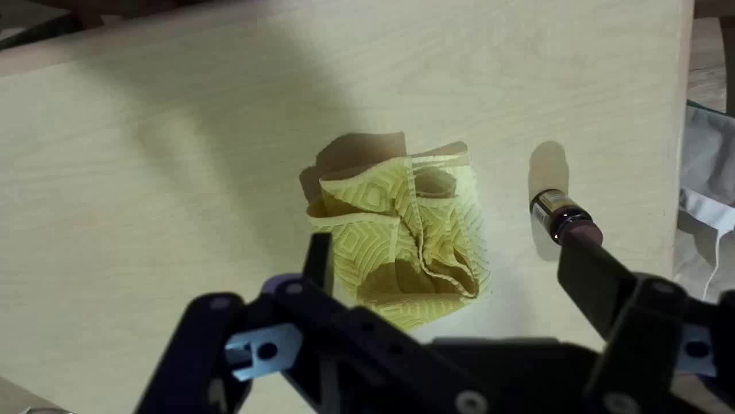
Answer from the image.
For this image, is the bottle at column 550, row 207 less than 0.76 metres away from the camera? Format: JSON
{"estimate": true}
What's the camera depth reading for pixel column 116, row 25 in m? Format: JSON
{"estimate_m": 0.446}
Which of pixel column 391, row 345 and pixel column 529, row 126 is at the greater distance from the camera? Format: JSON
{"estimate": "pixel column 529, row 126"}
